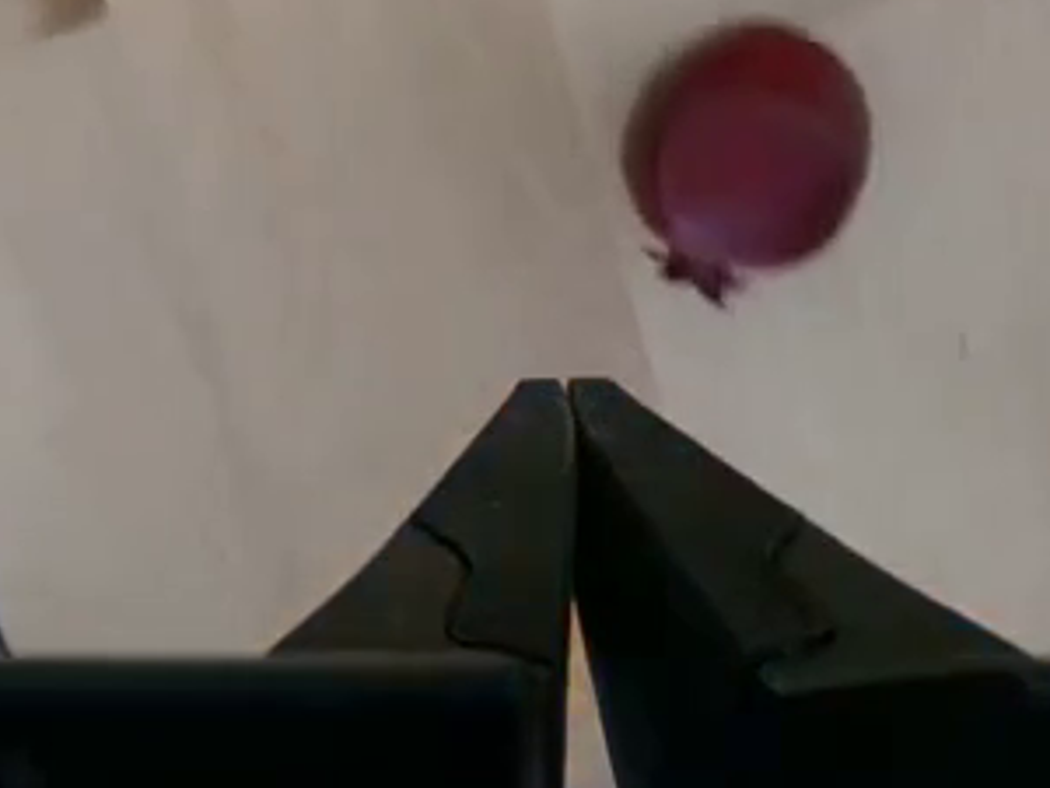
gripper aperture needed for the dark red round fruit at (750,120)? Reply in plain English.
Looks like 0.045 meters.

